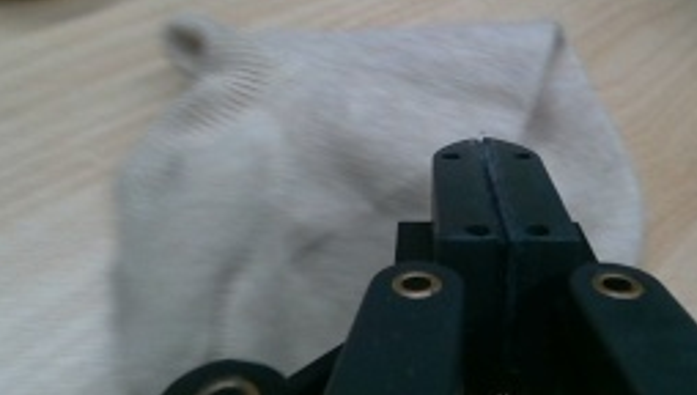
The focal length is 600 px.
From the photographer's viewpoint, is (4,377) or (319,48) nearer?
(4,377)

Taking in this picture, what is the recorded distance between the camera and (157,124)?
0.144m

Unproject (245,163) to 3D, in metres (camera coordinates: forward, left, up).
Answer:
(0.139, 0.023, 0.008)

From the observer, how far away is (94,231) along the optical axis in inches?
5.15

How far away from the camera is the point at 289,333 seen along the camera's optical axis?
0.402ft

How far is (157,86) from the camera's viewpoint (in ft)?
0.493

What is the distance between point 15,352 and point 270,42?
0.283ft

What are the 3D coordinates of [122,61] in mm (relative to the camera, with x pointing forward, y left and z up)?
(153, 55, 34)

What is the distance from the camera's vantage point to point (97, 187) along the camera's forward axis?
0.136 metres

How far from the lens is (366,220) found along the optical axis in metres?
0.132

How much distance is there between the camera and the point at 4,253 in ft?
0.417

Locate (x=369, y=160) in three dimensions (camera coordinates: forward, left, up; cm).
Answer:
(13.4, -0.5, 0.8)

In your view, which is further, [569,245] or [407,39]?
[407,39]

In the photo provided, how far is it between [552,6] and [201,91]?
0.110m

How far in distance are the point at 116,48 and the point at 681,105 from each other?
0.155 meters

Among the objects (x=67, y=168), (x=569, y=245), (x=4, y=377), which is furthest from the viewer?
(x=67, y=168)

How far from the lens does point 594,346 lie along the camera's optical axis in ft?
0.193

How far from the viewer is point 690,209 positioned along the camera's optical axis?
144 millimetres

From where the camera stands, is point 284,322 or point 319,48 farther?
point 319,48

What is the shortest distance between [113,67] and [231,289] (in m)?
0.066

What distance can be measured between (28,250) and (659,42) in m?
0.178

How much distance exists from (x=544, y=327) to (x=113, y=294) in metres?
0.088

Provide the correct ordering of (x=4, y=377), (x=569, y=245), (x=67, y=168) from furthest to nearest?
(x=67, y=168)
(x=4, y=377)
(x=569, y=245)
